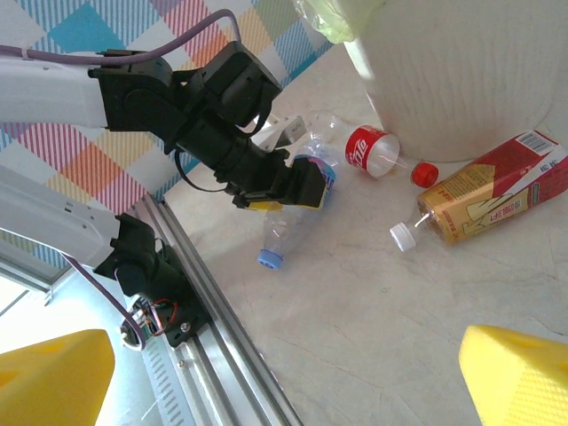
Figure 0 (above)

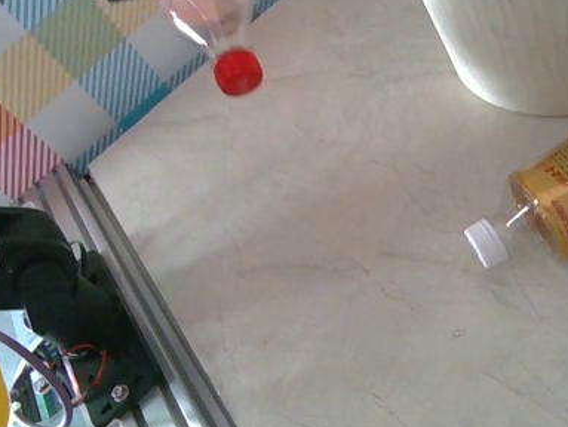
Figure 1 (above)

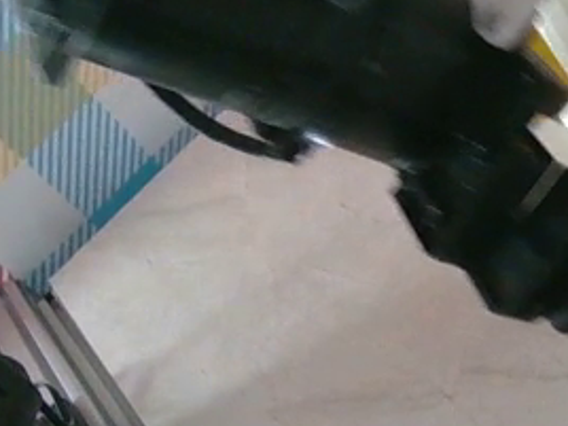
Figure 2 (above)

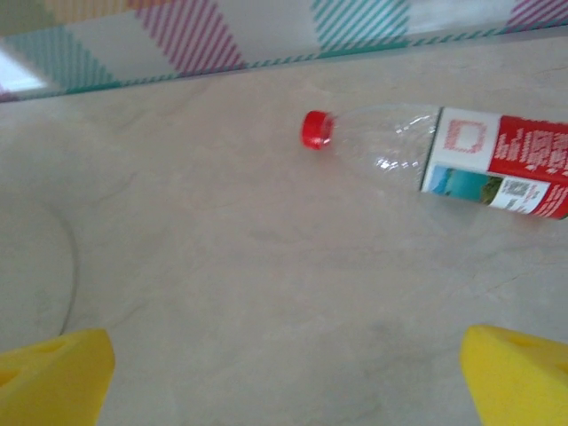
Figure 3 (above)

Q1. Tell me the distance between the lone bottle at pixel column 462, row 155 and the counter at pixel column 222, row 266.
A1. 0.208 m

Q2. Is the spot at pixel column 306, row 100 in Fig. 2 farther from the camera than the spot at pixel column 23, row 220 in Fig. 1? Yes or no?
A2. no

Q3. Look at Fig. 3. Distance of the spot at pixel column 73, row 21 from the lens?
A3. 0.359 m

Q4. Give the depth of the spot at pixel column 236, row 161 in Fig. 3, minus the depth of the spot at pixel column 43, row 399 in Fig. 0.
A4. 0.276 m

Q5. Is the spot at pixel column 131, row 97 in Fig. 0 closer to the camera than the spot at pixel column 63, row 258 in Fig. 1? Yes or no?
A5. yes

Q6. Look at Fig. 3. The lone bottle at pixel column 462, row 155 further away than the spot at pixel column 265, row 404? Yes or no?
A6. no

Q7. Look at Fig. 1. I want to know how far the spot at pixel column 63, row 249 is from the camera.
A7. 0.482 m

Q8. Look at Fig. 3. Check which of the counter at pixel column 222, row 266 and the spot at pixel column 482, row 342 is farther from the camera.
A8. the counter at pixel column 222, row 266

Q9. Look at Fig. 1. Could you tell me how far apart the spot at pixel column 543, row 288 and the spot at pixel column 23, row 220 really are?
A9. 0.403 m

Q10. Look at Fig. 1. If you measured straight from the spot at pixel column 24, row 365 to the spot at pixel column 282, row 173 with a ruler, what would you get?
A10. 0.317 m

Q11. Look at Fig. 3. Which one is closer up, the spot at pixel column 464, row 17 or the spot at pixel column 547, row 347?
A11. the spot at pixel column 547, row 347

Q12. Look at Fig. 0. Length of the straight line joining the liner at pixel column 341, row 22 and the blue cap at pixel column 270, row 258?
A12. 0.286 m

